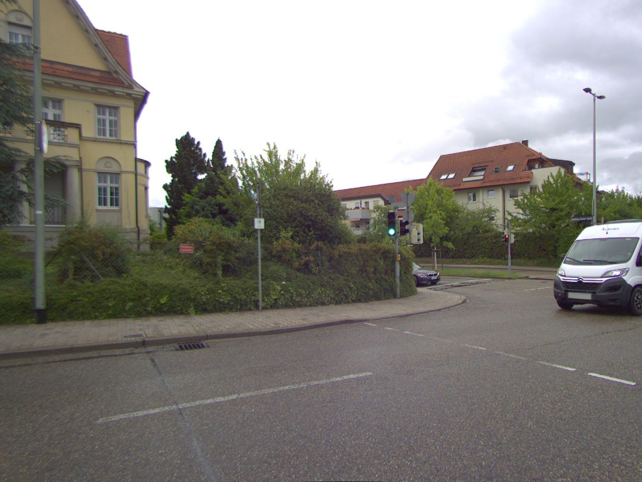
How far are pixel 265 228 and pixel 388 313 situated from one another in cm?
460

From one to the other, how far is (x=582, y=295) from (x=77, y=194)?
21.6 m

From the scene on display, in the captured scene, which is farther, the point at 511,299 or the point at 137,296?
the point at 511,299

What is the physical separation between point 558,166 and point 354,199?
91.2 ft

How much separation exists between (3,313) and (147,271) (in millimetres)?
3243

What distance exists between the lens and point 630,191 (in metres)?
56.9

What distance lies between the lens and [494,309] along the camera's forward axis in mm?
10340

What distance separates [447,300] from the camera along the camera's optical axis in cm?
1252

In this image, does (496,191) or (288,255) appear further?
(496,191)

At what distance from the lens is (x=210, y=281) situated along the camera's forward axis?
9524mm

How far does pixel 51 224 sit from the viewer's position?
17662mm

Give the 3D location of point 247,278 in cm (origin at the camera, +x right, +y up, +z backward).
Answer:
(-183, -90, -1009)

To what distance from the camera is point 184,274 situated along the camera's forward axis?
33.6 ft

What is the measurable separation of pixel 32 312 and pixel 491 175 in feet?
153

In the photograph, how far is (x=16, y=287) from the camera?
315 inches

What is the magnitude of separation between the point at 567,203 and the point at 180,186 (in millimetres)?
31909

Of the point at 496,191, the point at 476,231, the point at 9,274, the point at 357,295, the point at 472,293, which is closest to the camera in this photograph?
the point at 9,274

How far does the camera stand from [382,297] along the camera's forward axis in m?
12.7

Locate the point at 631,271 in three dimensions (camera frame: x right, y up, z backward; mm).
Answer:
(8203, -785, -9898)

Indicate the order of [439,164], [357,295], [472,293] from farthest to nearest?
[439,164] > [472,293] > [357,295]

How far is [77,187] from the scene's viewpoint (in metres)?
20.0

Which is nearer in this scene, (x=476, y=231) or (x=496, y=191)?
(x=476, y=231)

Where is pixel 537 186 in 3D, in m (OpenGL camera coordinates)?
(23.91, 5.79, -42.16)
